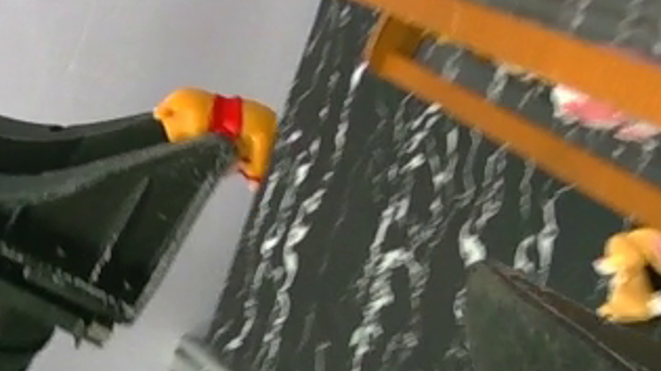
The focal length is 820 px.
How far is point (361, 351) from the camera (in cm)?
63.6
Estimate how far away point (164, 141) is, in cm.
33.5
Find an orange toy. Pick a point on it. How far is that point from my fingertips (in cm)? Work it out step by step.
Where the fingertips would meet: pixel (225, 281), depth ≈ 14.9 cm
Orange toy: pixel (192, 114), depth ≈ 32.0 cm
Ahead = object depth − fingertip depth = 32.0 − 14.9 = 17.1 cm
Right of the fingertips ≈ -1.5 cm
Down from the fingertips ≈ -4.3 cm
Distance = √(ahead² + right² + down²) = √(17.1² + (-1.5)² + (-4.3)²) = 17.7 cm
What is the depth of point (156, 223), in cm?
32.8
